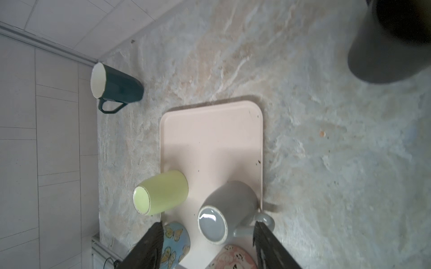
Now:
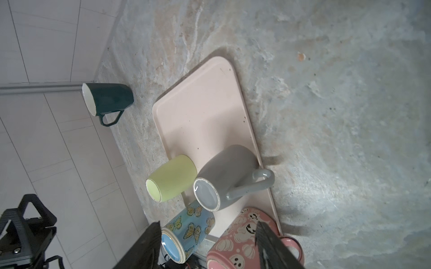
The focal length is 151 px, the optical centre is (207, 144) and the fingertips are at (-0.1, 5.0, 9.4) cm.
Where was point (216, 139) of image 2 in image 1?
[222, 170]
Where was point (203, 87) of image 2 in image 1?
[226, 119]
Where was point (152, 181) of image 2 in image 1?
[144, 190]
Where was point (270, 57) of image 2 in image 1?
[296, 122]
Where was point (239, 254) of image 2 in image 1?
out of view
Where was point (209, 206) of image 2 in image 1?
[210, 237]
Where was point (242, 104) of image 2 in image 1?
[261, 150]
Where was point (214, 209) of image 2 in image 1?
[217, 241]
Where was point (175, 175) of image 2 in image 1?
[169, 190]
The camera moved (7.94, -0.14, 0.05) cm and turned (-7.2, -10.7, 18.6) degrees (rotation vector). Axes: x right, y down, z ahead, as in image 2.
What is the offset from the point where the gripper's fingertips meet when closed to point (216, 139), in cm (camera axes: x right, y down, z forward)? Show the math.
In image 1: (222, 170)
Lens distortion: small
Without the rotation = (222, 170) rotated by (7.2, 10.7, -18.6) degrees = (255, 141)
Shift in x = 255 - 216 = 39 px
Pixels from centre = 255 - 207 = 48 px
Depth = (focal length · move right - pixels from centre · move ahead) / shift = (151 · 7.94 - 48 · 0.05) / 39 = (1198.94 - 2.4) / 39 = 1196.54 / 39 = 30.7 cm
Right of the camera = (x - centre x) · depth / focal length = (216 - 207) · 30.7 / 151 = 1.8 cm
Down from the camera = (y - centre y) · depth / focal length = (139 - 144) · 30.7 / 151 = -1.0 cm
Offset = (right, down, depth) - fingertips = (1.8, -1.0, 30.7) - (-0.1, 5.0, 9.4) = (1.9, -6.0, 21.3) cm
Between the fingers? no
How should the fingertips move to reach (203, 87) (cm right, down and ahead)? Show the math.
In image 1: (226, 119)
Lens distortion: small
Without the rotation = (226, 119) rotated by (7.2, 10.7, -18.6) degrees = (243, 88)
Shift in x = 243 - 203 = 40 px
Pixels from centre = 243 - 207 = 36 px
Depth = (focal length · move right - pixels from centre · move ahead) / shift = (151 · 7.94 - 36 · 0.05) / 40 = (1198.94 - 1.8) / 40 = 1197.14 / 40 = 29.9 cm
Right of the camera ≈ -0.9 cm
Down from the camera ≈ -10.8 cm
Offset = (right, down, depth) - fingertips = (-0.9, -10.8, 29.9) - (-0.1, 5.0, 9.4) = (-0.8, -15.8, 20.5) cm
Between the fingers? no
